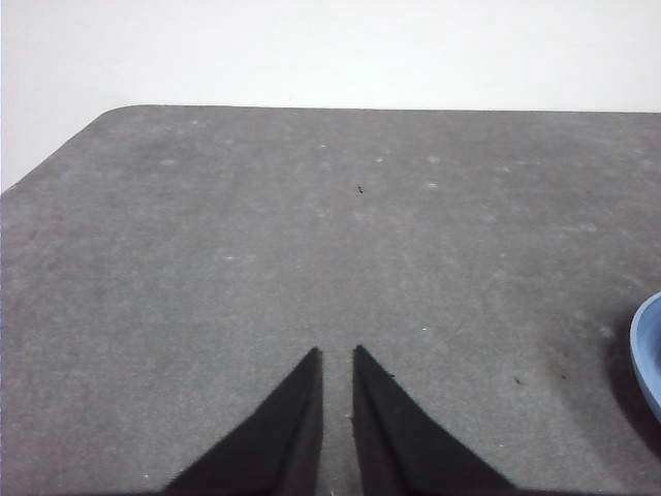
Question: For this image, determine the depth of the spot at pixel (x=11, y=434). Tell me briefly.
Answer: Depth: 238 millimeters.

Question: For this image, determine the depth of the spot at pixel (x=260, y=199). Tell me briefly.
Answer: Depth: 466 millimeters.

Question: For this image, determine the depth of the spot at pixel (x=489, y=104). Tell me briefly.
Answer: Depth: 736 millimeters.

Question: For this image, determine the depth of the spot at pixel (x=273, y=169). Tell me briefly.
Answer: Depth: 529 millimeters.

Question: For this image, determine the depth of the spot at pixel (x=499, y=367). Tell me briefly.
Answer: Depth: 284 millimeters.

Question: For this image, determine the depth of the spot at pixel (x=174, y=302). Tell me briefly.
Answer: Depth: 330 millimeters.

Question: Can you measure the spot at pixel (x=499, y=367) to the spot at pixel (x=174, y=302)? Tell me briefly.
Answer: 220 millimeters

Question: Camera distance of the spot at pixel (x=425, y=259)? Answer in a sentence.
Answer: The depth is 380 millimeters.

